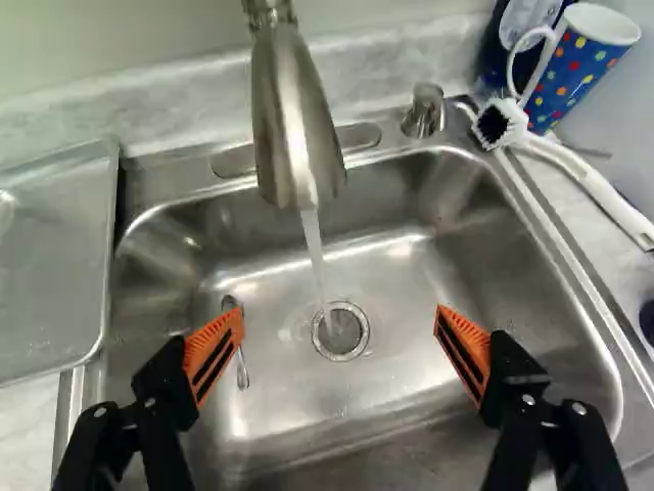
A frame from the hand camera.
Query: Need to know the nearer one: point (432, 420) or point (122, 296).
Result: point (122, 296)
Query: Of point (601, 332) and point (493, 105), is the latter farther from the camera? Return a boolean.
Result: true
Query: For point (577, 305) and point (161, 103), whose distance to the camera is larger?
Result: point (161, 103)
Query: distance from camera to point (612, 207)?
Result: about 31 cm
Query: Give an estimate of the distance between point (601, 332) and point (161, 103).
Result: about 62 cm
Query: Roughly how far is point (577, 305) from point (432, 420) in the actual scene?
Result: about 25 cm
